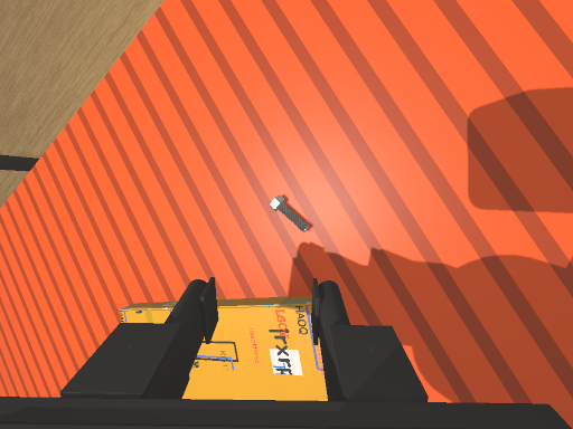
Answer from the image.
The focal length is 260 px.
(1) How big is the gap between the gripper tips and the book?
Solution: 90 mm
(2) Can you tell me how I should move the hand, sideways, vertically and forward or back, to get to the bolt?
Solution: right 10 mm, up 16 mm, forward 67 mm
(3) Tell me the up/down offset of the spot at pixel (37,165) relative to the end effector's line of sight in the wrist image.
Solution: up 30 mm
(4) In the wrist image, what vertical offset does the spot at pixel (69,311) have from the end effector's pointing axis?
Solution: down 115 mm
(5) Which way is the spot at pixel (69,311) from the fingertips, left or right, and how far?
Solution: left 219 mm
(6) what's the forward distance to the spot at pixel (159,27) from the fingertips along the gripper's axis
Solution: 144 mm
